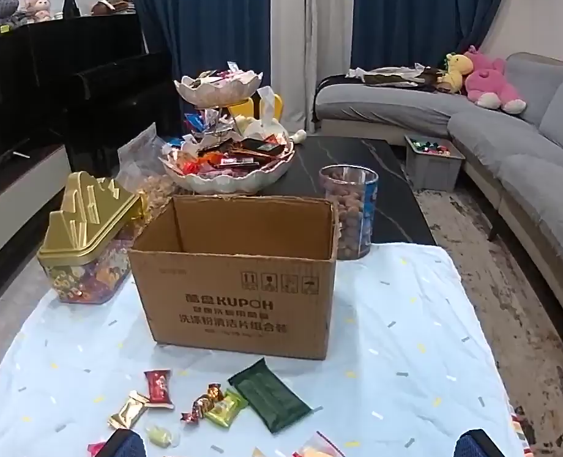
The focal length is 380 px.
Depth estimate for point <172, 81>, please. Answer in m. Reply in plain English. It's 2.68 m away.
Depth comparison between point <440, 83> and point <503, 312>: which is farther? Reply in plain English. That would be point <440, 83>.
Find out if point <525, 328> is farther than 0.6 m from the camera yes
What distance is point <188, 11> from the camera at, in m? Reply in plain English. Roughly 2.41 m.
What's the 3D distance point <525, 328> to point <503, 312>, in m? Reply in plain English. Somewhere around 0.09 m.
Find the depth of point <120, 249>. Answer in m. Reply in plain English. 0.60 m.
